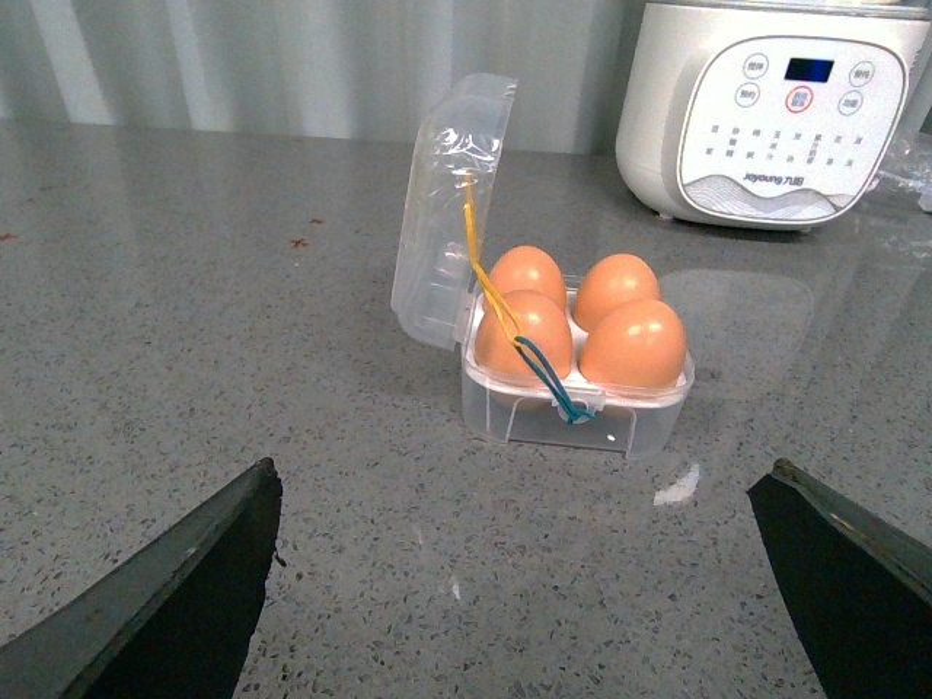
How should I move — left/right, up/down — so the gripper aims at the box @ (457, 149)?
Left: 1.1 centimeters / up: 3.3 centimeters
